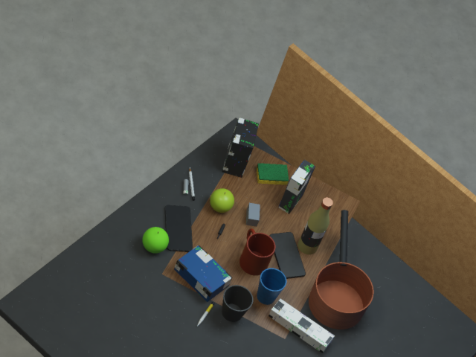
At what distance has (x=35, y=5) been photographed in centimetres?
694.5

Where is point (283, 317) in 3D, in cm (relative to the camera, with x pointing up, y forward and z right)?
(-39.4, 521.7, 12.9)

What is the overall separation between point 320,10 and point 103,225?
221.0 cm

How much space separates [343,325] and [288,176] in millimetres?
521

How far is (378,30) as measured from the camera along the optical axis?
725.2 cm

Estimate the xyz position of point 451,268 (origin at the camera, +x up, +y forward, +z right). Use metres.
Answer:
(-0.277, 5.665, 0.655)

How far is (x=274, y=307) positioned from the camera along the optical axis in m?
5.231

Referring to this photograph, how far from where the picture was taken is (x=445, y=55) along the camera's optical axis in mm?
7254

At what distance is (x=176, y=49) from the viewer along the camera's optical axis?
22.874 ft

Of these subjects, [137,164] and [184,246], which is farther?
[137,164]

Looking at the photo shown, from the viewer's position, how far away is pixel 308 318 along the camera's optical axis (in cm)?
523.4

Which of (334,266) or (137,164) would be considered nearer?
(334,266)

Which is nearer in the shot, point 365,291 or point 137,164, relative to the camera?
point 365,291

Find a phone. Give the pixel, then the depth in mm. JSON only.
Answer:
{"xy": [288, 255], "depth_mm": 5381}

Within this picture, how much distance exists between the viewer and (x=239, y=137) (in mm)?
5407

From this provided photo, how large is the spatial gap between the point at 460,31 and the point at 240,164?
2.142 meters

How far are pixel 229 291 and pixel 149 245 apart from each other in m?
0.266

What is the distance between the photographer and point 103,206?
255.31 inches
